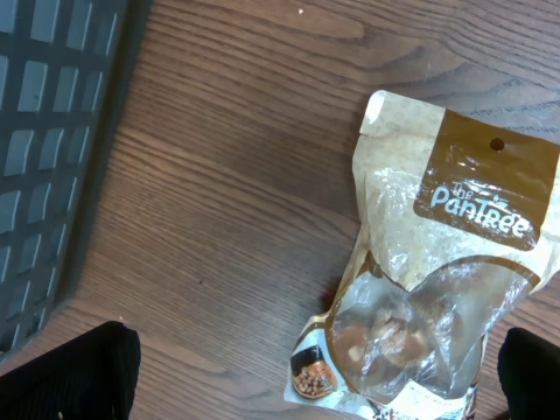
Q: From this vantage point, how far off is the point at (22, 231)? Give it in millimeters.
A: It's 239mm away.
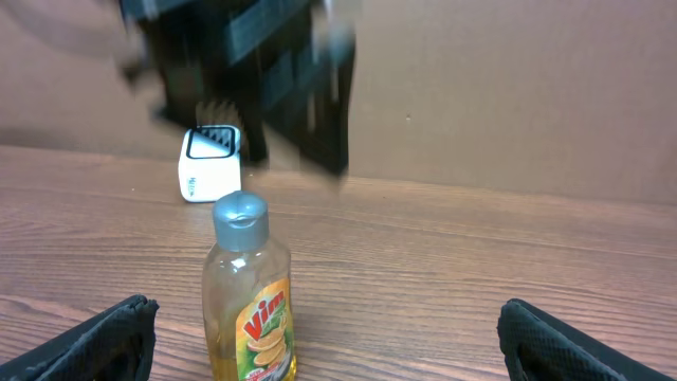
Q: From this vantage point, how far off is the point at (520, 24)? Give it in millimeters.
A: It's 496mm away.
